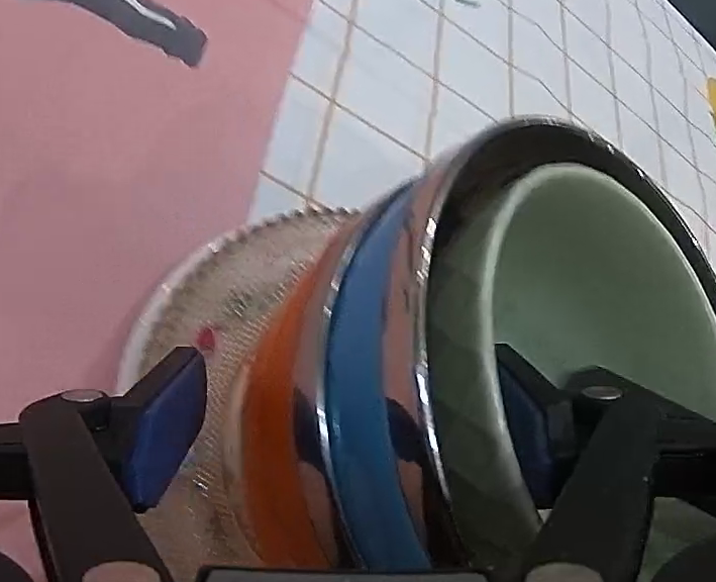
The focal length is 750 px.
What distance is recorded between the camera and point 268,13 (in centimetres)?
28.3

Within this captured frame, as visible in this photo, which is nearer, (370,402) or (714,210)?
(370,402)

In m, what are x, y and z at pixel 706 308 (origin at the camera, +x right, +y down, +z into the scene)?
(0.087, 0.007, 0.176)

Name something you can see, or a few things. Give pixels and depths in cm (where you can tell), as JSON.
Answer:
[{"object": "patterned glass plate", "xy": [231, 277]}, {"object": "pale green bowl", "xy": [605, 277], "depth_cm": 18.0}, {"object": "steel bowl", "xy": [373, 348], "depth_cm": 12.4}]

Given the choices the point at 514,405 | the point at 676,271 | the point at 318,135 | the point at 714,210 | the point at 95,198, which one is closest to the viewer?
the point at 514,405

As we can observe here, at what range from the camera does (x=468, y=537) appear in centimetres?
11.1

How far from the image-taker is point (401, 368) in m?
0.118

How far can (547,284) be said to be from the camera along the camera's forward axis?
0.182 m

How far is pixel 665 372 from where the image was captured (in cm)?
17.9

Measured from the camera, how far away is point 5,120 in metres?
0.201

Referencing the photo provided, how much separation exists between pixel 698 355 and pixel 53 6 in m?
0.222

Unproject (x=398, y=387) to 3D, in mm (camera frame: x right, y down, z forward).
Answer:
(6, 15, 118)

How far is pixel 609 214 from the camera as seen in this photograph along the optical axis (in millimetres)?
172

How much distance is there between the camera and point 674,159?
0.479 m

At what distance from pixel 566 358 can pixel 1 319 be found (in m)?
0.147

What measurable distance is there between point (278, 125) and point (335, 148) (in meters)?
0.026

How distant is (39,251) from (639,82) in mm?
426

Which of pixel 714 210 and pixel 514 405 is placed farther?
pixel 714 210
